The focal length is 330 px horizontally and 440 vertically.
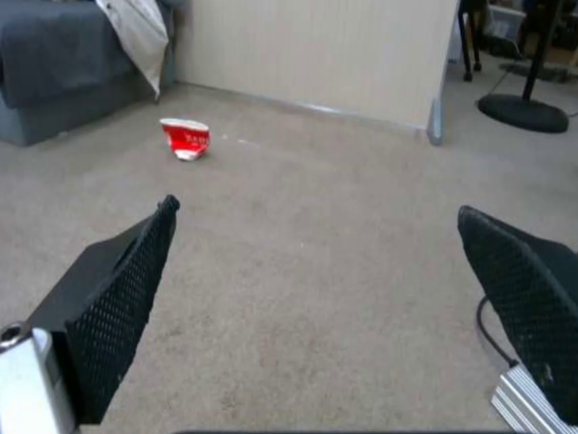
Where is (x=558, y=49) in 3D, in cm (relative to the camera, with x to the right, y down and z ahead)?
(275.2, -128.9, 333.6)

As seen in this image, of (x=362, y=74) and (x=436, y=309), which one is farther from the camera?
(x=362, y=74)

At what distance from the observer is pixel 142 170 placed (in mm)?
922

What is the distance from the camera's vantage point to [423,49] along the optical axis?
3.998 ft

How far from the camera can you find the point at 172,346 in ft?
1.622

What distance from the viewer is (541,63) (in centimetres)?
175.1

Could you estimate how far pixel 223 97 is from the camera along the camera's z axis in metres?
1.413

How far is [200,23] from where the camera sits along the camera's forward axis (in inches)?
56.72

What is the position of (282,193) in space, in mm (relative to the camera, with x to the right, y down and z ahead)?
(-16, -45, 870)

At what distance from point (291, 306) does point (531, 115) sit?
1.514 m

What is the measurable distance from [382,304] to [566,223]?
25.47 inches

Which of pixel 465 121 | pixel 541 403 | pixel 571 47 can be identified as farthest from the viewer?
pixel 571 47

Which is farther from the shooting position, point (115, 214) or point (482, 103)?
point (482, 103)

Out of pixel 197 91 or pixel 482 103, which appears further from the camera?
pixel 482 103

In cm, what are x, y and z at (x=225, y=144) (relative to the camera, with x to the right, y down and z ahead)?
(-20.5, -17.6, 108.1)

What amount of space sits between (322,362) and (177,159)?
0.696 m

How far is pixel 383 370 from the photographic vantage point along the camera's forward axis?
0.476m

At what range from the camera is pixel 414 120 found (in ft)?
4.292

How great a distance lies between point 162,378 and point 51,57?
2.865 ft

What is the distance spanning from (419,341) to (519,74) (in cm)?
249.6

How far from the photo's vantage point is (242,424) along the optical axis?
420 mm

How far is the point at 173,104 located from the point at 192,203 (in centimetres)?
65.1

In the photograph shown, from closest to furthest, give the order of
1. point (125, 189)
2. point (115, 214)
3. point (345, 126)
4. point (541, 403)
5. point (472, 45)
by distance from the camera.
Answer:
1. point (541, 403)
2. point (115, 214)
3. point (125, 189)
4. point (345, 126)
5. point (472, 45)
